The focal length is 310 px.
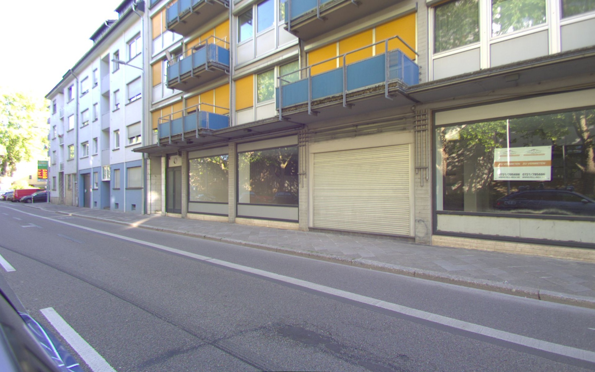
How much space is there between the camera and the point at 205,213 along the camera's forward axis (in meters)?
14.6

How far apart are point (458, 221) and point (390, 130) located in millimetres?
2893

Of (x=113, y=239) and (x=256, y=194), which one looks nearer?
(x=113, y=239)

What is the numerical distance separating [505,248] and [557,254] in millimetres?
878

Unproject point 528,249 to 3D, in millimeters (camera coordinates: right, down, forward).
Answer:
(4973, 1324, 6521)

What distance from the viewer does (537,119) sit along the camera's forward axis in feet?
22.8

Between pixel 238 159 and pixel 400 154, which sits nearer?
pixel 400 154

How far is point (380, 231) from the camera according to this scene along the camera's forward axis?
8786 mm

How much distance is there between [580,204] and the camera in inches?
639

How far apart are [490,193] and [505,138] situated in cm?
255

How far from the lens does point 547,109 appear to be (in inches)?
251

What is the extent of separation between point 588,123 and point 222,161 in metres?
13.9

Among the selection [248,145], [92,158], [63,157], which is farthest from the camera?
[63,157]

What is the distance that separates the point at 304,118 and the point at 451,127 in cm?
412

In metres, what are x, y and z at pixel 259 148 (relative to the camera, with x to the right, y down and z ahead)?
(-1.30, -1.41, 12.13)

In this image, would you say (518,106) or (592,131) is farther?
(592,131)

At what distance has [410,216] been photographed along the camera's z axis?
8.21 metres

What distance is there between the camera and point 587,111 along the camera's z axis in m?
6.33

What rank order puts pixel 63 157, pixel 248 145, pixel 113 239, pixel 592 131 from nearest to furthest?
pixel 592 131 < pixel 113 239 < pixel 248 145 < pixel 63 157

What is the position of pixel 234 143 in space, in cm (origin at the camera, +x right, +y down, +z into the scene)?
(-248, -171, 1315)

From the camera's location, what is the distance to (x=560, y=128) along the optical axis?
8082 millimetres

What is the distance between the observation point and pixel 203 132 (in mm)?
12262

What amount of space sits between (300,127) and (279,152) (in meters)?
2.51
